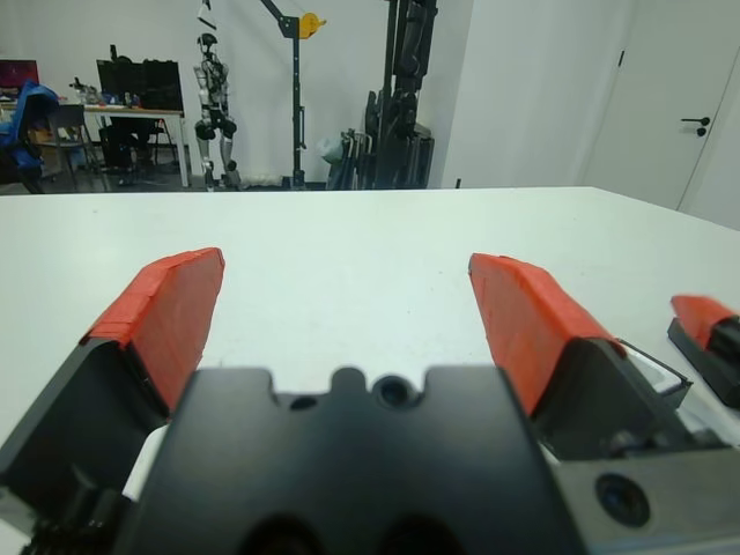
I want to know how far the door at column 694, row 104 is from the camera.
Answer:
202.1 centimeters
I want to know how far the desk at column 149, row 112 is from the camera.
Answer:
260.1 centimeters
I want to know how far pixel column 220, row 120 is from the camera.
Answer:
225.9 centimeters
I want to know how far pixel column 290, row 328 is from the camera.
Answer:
26.4 centimeters
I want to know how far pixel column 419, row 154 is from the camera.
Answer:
261.1 centimeters
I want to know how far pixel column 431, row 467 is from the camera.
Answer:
4.5 centimeters
